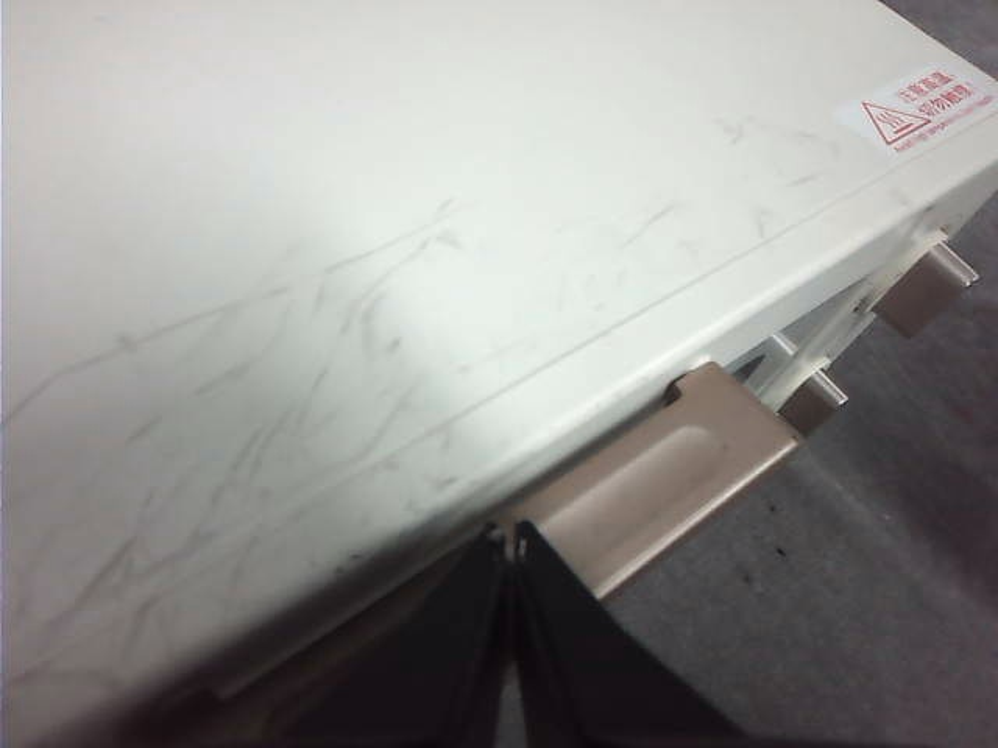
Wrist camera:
Q1. How far does the arm still need to advance before the fingertips are even with the handle at pixel x=671, y=485? [mm]
A1. Close to 12 millimeters.

Q2. With depth held fixed, what translation aligns the gripper with the handle at pixel x=671, y=485? [mm]
A2. Just 33 millimeters to the right and 0 millimeters up.

Q3. Q: fingertip offset to the red warning sticker at pixel x=920, y=109 in gripper frame? [mm]
A3. Looks like 118 millimeters to the right, 72 millimeters up and 104 millimeters forward.

